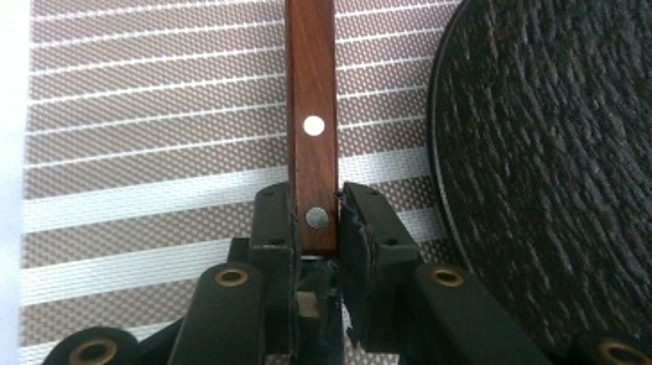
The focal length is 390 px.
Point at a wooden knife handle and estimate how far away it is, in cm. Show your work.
Location: (312, 111)
Edge pixels: (289, 123), (336, 121)
Apparent span = √((336 - 289)² + (123 - 121)²) = 47 px
True span ≈ 1.2 cm
Depth = focal length × true span / apparent span = 390 × 1.2 / 47 = 10.0 cm
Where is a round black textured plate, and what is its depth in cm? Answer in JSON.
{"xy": [543, 118], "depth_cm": 12.9}
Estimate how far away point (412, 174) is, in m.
0.134
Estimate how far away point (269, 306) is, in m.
0.077
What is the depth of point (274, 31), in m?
0.154
